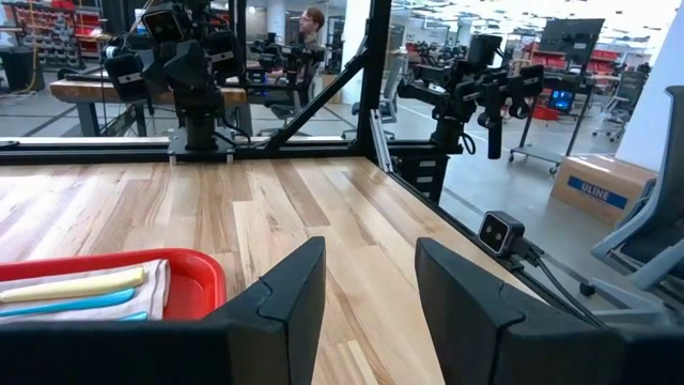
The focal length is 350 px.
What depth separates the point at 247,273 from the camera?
39.3cm

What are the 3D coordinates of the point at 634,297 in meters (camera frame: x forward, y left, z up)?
(1.639, -1.390, -0.491)

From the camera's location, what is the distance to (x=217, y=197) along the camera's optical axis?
567mm

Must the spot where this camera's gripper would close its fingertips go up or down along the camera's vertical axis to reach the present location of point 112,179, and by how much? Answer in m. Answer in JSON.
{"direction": "up", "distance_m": 0.047}

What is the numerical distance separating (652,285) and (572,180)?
2.009 metres

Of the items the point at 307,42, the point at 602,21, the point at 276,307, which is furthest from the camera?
the point at 602,21

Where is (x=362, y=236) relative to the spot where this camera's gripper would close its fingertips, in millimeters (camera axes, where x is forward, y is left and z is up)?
(380, -16, -39)

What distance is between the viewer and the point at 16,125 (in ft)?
11.535

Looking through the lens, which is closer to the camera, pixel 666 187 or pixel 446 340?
pixel 446 340

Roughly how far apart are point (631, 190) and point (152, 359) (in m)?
3.253

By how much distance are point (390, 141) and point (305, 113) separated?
25.2cm

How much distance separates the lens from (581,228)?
8.363 ft

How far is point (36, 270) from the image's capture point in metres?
0.339

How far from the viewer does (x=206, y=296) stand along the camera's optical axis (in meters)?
0.342

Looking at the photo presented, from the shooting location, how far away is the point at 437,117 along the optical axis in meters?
0.910

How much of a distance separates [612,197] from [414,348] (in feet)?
9.961

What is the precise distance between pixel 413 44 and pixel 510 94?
462.7 cm

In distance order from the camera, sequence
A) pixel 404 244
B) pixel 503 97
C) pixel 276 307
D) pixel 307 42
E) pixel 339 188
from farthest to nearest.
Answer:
pixel 307 42 > pixel 503 97 > pixel 339 188 > pixel 404 244 > pixel 276 307

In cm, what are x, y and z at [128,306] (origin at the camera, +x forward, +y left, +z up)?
(30.6, 19.2, -9.9)

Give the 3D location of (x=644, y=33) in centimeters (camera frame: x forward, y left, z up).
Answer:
(367.3, -322.5, 173.3)

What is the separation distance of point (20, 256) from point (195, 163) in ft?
1.159

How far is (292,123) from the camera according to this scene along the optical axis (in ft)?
2.498

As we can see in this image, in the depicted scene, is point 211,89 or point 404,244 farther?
point 211,89

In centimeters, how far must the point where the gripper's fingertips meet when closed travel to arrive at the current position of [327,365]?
21.8

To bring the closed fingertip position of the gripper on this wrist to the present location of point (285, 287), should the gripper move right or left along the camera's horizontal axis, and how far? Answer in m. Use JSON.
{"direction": "left", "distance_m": 0.022}

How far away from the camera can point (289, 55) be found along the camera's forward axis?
71.95 inches

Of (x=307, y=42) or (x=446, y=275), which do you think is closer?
(x=446, y=275)
